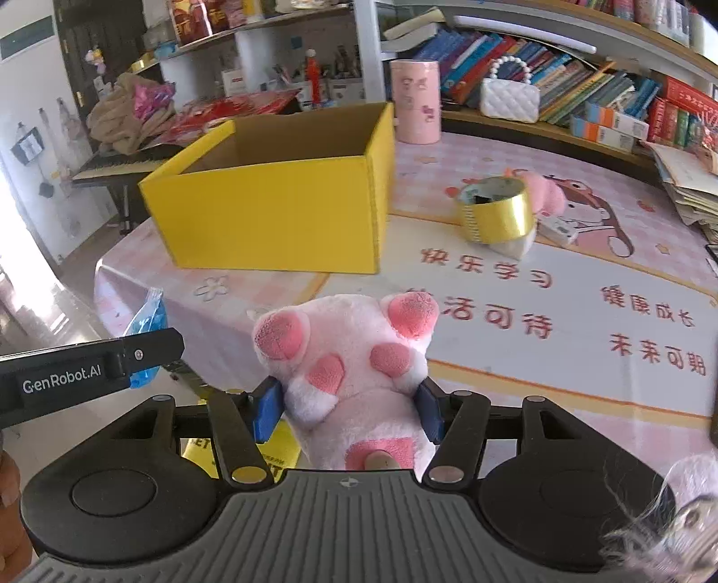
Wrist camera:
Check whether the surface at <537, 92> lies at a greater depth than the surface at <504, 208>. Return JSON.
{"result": true}

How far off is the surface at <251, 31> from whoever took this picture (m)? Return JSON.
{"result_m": 0.725}

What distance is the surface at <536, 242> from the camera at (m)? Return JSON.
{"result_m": 0.334}

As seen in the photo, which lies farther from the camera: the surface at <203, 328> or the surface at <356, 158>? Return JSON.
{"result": "surface at <203, 328>"}

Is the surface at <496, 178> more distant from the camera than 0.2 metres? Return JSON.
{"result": true}

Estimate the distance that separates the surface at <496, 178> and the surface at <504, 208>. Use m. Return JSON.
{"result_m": 0.083}

